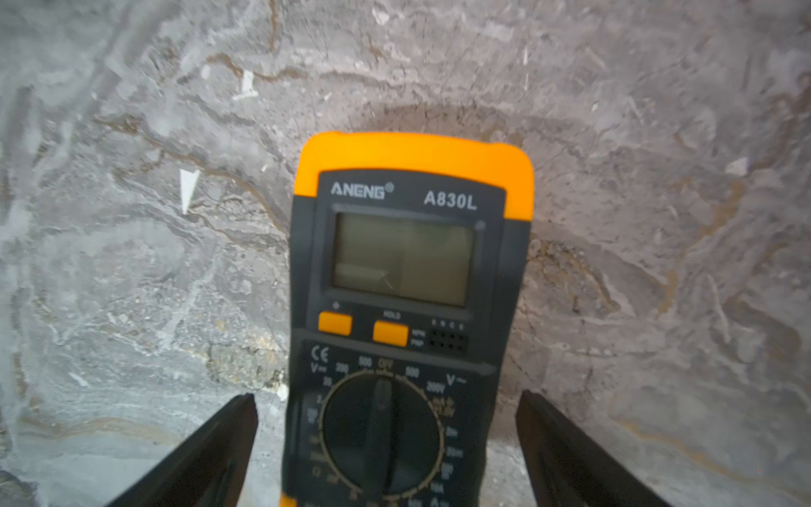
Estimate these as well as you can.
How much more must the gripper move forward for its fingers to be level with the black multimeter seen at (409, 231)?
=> 0.5 in
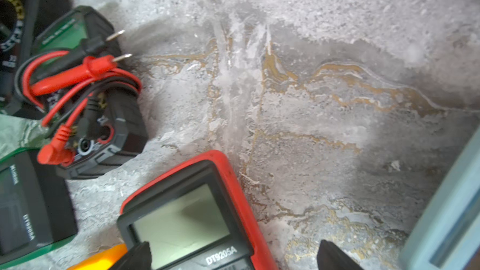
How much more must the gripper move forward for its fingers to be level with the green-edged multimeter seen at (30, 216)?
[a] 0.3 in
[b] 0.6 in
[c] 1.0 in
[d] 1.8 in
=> d
